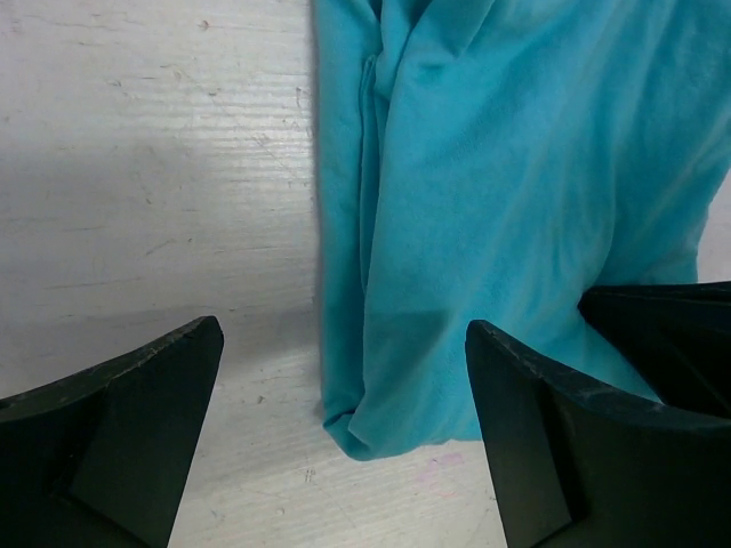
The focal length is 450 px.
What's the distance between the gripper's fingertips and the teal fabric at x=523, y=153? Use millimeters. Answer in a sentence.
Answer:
The gap between the jaw tips and the teal fabric at x=523, y=153 is about 92 millimeters.
